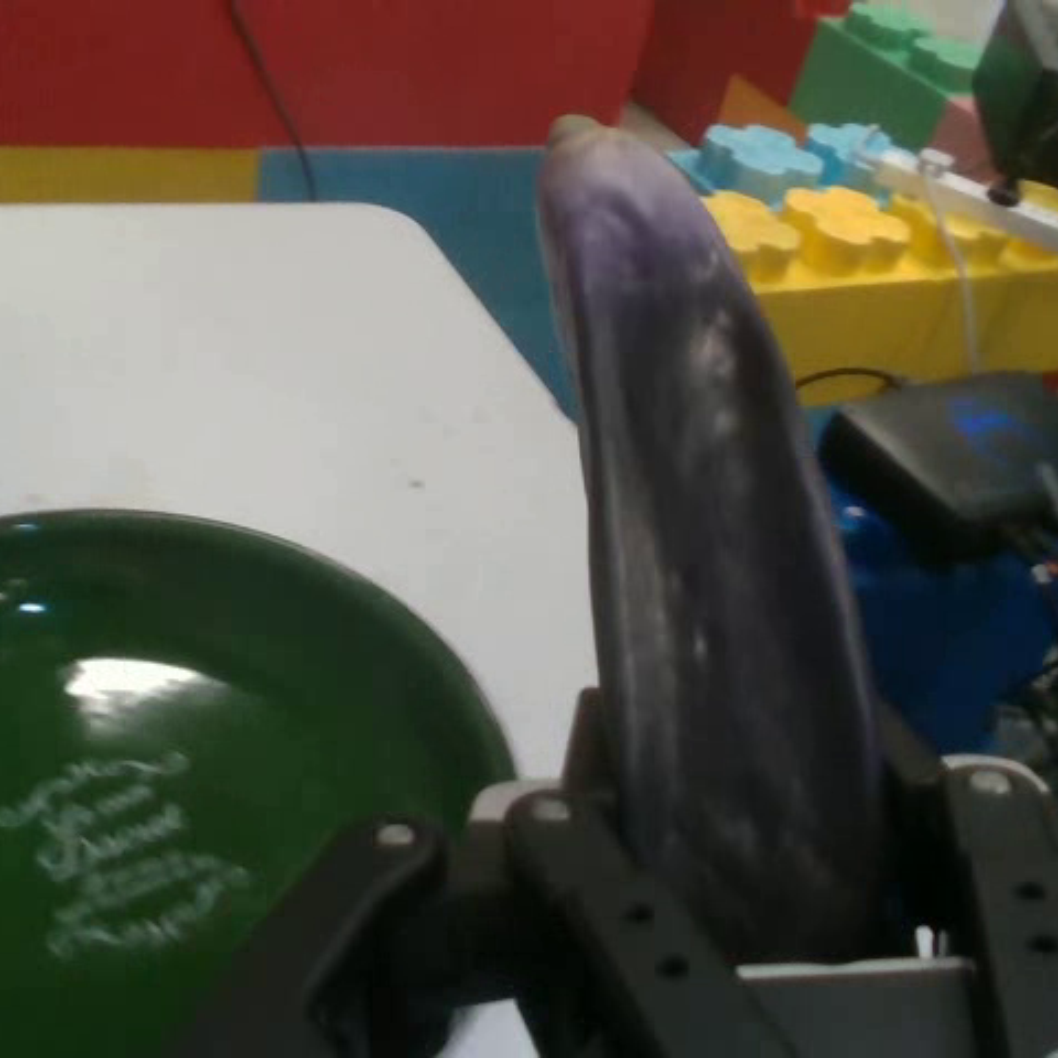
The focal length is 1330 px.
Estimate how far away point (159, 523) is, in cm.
43.0
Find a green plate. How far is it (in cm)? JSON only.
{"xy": [73, 737], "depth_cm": 39.4}
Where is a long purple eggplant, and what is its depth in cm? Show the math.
Position in the image: (735, 677)
Edges: (592, 553), (833, 522)
Apparent span = √((833 - 592)² + (553 - 522)²) = 243 px
True span ≈ 2.9 cm
Distance from the camera = focal length × true span / apparent span = 1330 × 2.9 / 243 = 15.9 cm
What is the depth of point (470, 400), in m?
0.59
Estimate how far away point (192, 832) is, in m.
0.38
